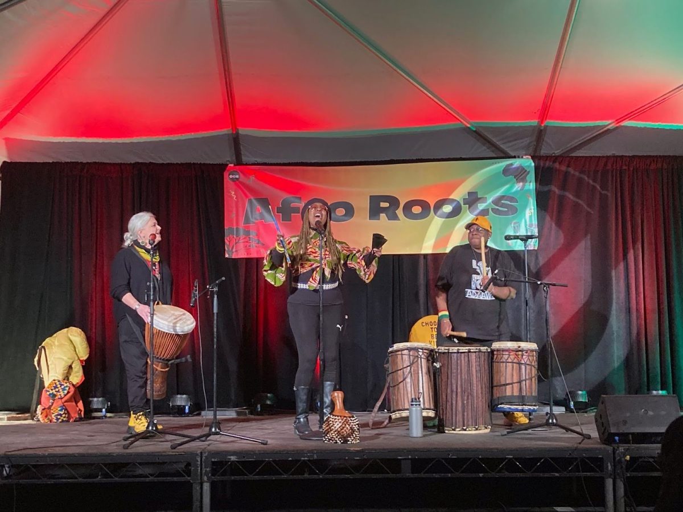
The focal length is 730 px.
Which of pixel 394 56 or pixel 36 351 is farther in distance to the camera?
pixel 36 351

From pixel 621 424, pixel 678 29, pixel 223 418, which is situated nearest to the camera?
pixel 621 424

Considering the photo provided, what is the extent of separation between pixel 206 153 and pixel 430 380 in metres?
3.61

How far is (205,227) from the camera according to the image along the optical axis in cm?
791

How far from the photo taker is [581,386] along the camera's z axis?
7.64 meters

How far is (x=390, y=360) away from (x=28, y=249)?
14.2 feet

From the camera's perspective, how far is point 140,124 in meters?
7.11

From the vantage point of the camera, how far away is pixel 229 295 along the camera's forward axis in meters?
7.81

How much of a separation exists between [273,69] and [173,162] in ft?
6.65

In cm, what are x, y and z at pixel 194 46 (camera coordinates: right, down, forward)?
(-122, -174, 607)

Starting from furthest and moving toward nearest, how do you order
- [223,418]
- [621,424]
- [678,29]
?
[223,418], [678,29], [621,424]

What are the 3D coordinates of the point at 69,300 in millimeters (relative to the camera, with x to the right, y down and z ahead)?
(-2884, 467, 7734)

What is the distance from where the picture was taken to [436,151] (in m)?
7.62

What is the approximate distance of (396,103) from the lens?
686 cm

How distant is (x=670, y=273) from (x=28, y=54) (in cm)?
666

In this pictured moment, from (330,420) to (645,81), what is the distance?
4168mm

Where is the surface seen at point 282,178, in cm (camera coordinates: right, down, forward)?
(-63, -81, 771)

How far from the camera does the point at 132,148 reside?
24.6 feet

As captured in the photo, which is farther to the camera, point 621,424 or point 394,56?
point 394,56

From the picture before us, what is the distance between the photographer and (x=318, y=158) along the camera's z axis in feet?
25.2

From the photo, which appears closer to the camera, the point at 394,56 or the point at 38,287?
the point at 394,56

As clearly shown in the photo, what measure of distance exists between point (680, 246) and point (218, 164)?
5.06 meters

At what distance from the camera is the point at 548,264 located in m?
7.84
